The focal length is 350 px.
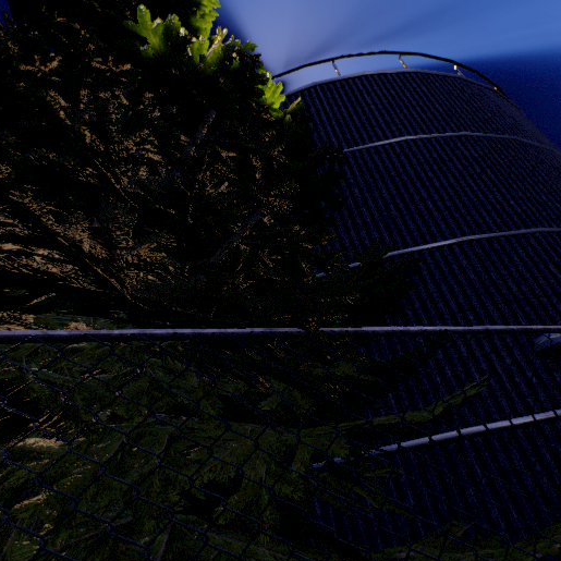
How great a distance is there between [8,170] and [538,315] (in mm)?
7057

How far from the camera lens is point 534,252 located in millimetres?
6418

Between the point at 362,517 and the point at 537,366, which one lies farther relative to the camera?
the point at 537,366

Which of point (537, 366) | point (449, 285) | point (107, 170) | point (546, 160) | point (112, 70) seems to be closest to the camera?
point (107, 170)

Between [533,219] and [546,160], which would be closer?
[533,219]

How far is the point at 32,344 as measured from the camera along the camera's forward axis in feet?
7.68

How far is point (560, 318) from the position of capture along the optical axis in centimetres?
566

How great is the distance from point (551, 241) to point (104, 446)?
7792mm

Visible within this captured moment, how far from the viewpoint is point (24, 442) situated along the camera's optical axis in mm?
2415

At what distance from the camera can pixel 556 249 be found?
6.48 meters

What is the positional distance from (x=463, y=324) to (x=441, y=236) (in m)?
1.79

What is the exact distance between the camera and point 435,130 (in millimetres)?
8453

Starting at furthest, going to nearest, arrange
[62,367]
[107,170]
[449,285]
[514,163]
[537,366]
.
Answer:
[514,163], [449,285], [537,366], [62,367], [107,170]

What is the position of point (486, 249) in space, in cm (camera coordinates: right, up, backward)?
(372, 56, -640)

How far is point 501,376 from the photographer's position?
5184 millimetres

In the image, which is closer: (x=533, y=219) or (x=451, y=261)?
(x=451, y=261)

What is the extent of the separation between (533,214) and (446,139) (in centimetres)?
259

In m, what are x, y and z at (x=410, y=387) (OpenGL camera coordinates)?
(1.95, -1.61, -5.31)

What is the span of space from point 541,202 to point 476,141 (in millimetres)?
2100

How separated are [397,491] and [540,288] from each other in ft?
13.5

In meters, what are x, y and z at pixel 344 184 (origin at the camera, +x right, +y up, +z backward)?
(1.40, 2.11, -7.68)

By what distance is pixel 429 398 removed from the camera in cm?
517

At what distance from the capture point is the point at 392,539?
4.48 metres
